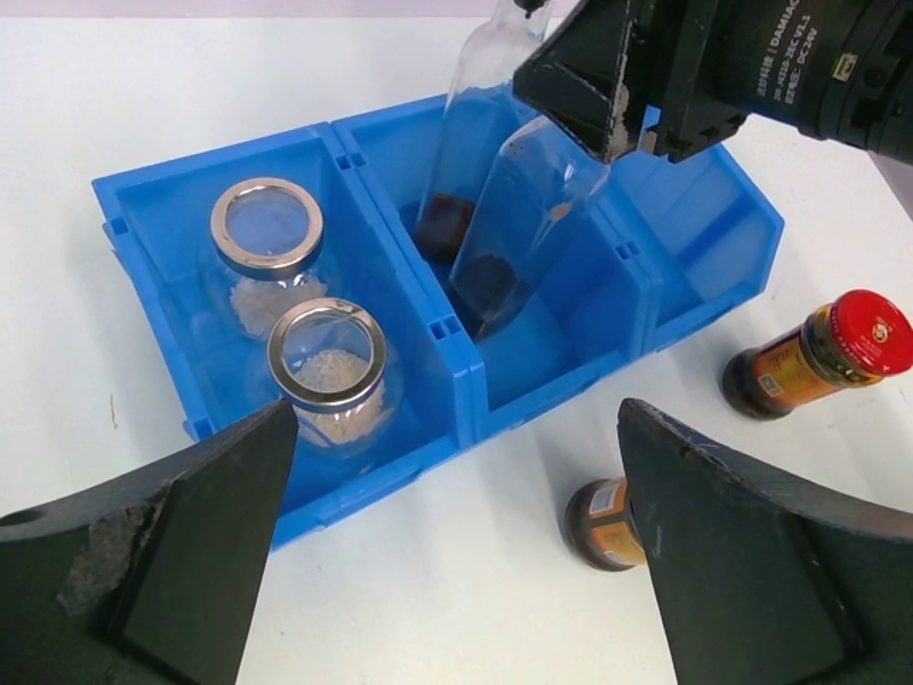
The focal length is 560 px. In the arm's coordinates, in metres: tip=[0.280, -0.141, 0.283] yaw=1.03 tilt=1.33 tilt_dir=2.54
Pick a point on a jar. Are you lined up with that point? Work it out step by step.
Jar: pixel (853, 343)
Spot straight below the gripper: (375, 535)
Gap right in the picture ≈ 0.312 m
Gap up in the picture ≈ 0.116 m
Picture right, in the arm's axes = (cos(yaw), sin(yaw)) = (cos(1.03), sin(1.03)) = (0.515, 0.857)
Picture up, in the arm's axes = (-sin(yaw), cos(yaw)) = (-0.857, 0.515)
Move = gap right * picture right + gap up * picture up = 0.312 * (0.515, 0.857) + 0.116 * (-0.857, 0.515) = (0.061, 0.327) m
Target = tip + move = (0.280, -0.141) + (0.061, 0.327) = (0.341, 0.186) m
Distance to move = sqrt(0.061^2 + 0.327^2) = 0.333 m
Lined up (within 0.02 m)? 0.333 >= 0.02, so no
